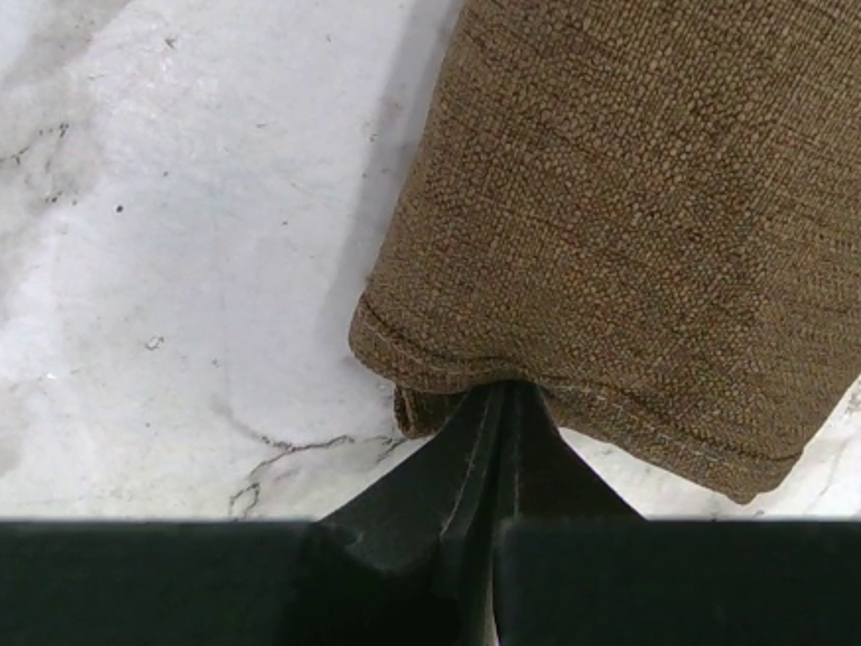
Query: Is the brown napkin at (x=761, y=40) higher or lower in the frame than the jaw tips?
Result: The brown napkin at (x=761, y=40) is higher in the frame.
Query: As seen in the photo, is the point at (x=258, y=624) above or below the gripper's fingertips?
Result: The point at (x=258, y=624) appears below the gripper's fingertips in the photo.
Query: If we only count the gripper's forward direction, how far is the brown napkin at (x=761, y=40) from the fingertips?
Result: 1.1 cm from the fingertips.
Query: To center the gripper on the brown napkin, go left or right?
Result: Hmm, right.
